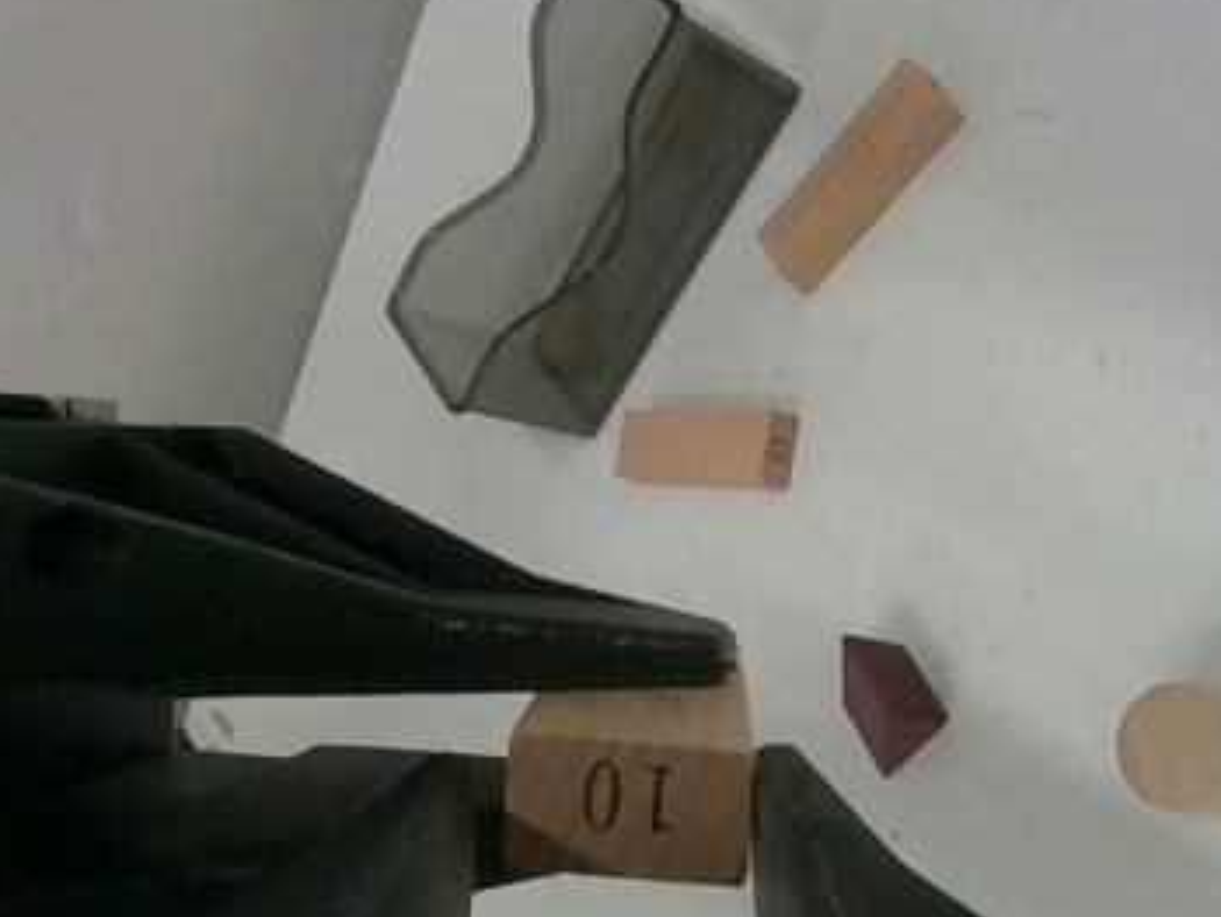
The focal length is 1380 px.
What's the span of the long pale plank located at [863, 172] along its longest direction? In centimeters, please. The estimated length of the long pale plank located at [863, 172] is 7.8 cm.
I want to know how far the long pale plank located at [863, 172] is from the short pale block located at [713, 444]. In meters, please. The distance from the long pale plank located at [863, 172] to the short pale block located at [713, 444] is 0.100 m.
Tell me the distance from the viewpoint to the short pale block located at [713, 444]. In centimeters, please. The camera sees the short pale block located at [713, 444] at a depth of 46.7 cm.
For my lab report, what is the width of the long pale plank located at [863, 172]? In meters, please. For the long pale plank located at [863, 172], the width is 0.027 m.
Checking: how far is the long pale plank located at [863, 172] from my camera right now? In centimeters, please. Seen from the camera, the long pale plank located at [863, 172] lies at a depth of 43.2 cm.
